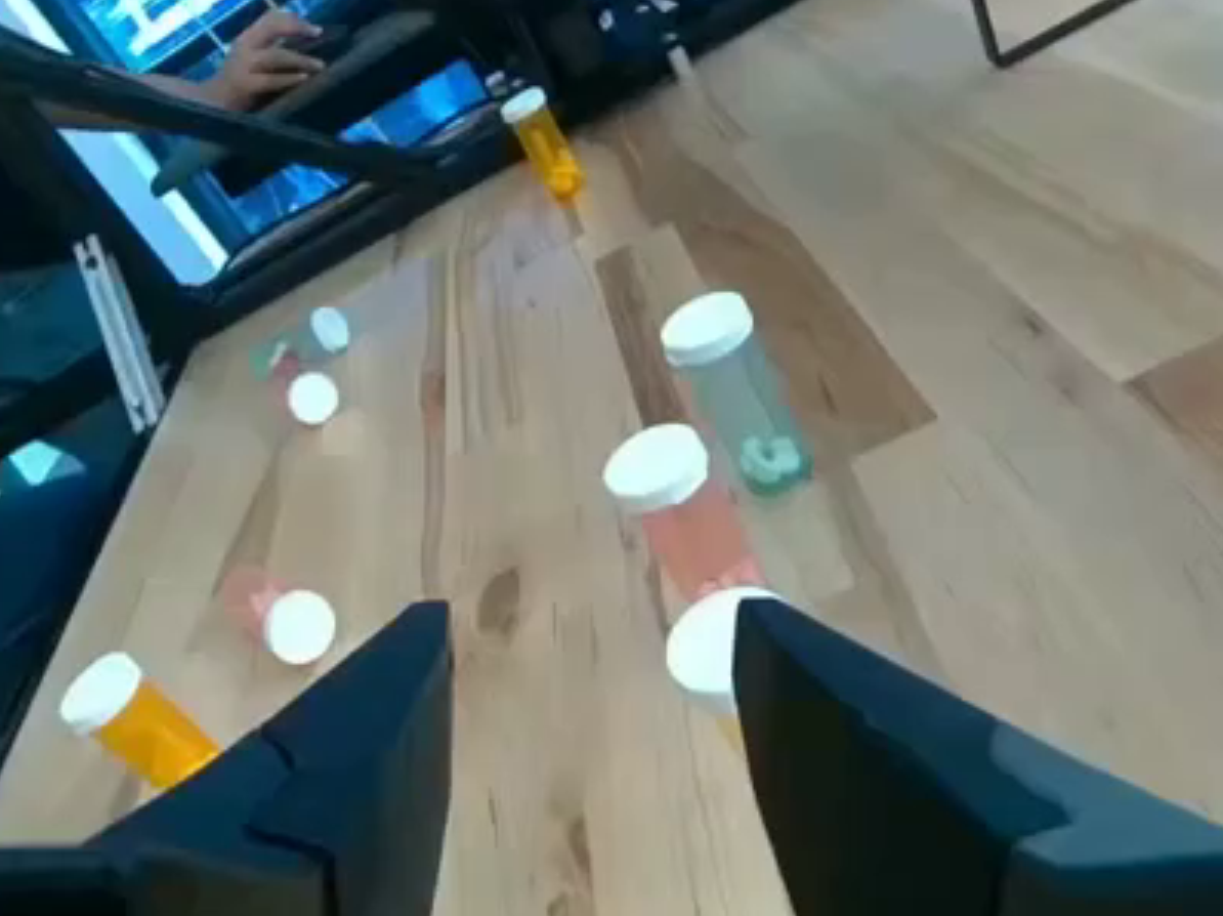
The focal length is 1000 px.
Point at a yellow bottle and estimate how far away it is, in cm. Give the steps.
Location: (526, 112)
Opposite edges: (517, 93), (569, 198)
Apparent size = √((569 - 517)² + (198 - 93)²) = 117 px
Actual size ≈ 6.7 cm
Depth = focal length × actual size / apparent size = 1000 × 6.7 / 117 = 57.3 cm
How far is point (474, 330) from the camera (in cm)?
51.8
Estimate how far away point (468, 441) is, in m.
0.436
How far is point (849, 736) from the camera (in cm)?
7.7
